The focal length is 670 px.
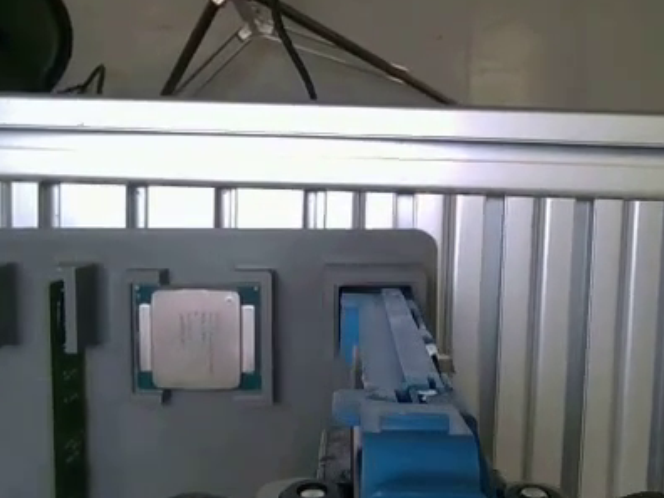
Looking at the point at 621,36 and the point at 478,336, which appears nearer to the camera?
the point at 478,336

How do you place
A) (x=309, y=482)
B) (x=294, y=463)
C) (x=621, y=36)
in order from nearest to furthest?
1. (x=309, y=482)
2. (x=294, y=463)
3. (x=621, y=36)

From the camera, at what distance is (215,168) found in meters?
0.295

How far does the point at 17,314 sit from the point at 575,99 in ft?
3.279

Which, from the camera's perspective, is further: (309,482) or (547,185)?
(547,185)

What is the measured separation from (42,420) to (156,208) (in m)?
0.104

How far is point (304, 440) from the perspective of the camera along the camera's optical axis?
289 millimetres

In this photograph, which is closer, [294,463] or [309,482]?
[309,482]

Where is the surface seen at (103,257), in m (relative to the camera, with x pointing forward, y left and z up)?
(0.289, 0.099, -0.004)

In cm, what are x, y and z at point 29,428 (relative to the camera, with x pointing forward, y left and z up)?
(29.1, 13.2, -7.9)

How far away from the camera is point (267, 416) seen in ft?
0.951

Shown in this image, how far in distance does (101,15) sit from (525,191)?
0.987 metres

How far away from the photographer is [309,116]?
11.53 inches

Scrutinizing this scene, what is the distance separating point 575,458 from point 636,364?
51 mm

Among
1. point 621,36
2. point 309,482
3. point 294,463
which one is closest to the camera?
point 309,482

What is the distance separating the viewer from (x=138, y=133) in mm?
295

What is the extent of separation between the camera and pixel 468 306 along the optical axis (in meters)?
0.298

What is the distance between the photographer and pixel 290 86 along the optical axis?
107.2 cm

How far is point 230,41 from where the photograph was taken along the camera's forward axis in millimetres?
1064

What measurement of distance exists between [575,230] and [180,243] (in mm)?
176

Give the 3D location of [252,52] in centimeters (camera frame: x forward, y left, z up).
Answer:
(106.9, 12.8, 31.5)

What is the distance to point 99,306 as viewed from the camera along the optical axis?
285 mm

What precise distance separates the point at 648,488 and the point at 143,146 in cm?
27.6
